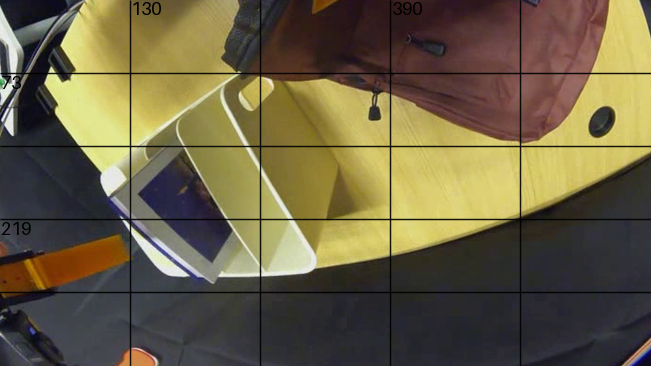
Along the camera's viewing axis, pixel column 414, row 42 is 0.243m out.
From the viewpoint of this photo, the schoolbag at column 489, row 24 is 0.207m away.
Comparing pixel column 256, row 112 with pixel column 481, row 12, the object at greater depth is pixel column 256, row 112.
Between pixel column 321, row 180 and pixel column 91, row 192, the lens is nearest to pixel column 321, row 180.
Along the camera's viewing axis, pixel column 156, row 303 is 0.674m out.
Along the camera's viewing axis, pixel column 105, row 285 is 0.902m out.
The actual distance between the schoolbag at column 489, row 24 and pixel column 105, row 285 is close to 1.390m.
